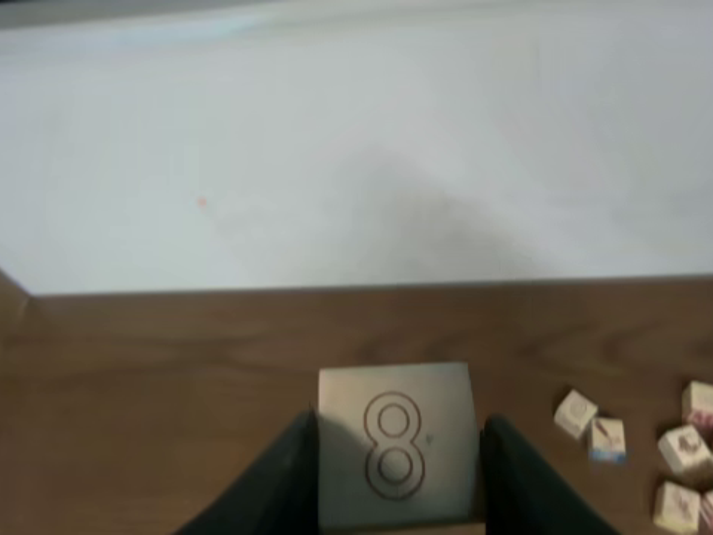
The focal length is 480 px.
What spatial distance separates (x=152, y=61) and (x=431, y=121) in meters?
0.258

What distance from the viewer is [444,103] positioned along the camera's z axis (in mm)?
444

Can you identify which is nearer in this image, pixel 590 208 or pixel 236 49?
pixel 236 49

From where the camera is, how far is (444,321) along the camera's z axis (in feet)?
2.038

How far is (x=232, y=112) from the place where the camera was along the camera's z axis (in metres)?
0.477

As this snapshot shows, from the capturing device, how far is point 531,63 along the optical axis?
40.4cm

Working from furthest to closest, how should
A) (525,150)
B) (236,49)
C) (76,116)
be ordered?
1. (76,116)
2. (525,150)
3. (236,49)

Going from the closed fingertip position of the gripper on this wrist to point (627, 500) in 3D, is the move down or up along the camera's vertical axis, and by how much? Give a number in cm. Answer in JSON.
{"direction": "down", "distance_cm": 19.4}

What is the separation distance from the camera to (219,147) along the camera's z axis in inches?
20.19

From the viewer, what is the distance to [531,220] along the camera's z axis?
537 mm

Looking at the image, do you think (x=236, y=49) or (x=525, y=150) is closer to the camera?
(x=236, y=49)

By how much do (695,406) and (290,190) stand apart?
485 millimetres

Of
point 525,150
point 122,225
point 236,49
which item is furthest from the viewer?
point 122,225

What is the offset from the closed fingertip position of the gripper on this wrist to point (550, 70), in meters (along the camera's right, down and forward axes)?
(0.162, -0.206, 0.311)

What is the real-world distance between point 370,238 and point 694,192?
1.183 ft

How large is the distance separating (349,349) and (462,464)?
0.540 m

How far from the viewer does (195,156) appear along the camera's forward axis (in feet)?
1.723

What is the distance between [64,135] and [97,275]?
0.245m

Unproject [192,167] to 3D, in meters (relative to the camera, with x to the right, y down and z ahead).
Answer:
(-0.176, -0.108, 0.538)

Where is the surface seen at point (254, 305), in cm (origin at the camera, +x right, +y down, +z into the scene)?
(-14.3, 5.4, 70.2)

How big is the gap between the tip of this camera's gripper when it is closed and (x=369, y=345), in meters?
0.530

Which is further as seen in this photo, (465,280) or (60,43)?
(465,280)

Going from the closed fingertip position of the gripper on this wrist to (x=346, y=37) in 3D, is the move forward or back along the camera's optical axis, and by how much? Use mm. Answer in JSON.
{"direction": "forward", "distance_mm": 313}

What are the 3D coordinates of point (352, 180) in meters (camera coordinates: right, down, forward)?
(-0.003, -0.094, 0.526)

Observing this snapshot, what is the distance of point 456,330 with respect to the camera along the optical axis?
607 mm

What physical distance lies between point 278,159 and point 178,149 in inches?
4.10

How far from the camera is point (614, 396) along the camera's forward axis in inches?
20.19
